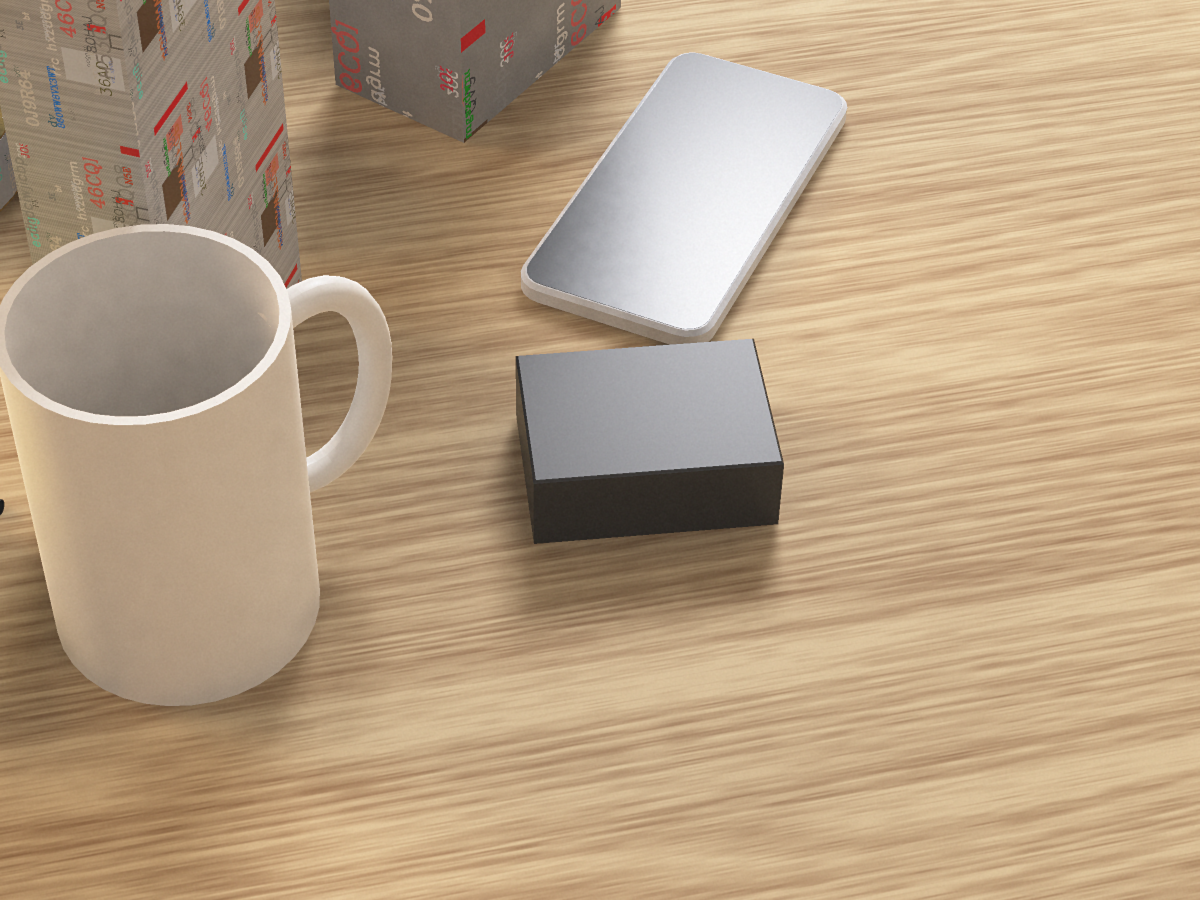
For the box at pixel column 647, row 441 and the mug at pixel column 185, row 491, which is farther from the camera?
box

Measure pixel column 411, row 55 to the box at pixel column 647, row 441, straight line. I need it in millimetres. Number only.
204

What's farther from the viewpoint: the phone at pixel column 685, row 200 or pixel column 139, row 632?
phone at pixel column 685, row 200

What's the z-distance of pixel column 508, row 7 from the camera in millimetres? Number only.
862

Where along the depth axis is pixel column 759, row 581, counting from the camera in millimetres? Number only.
734

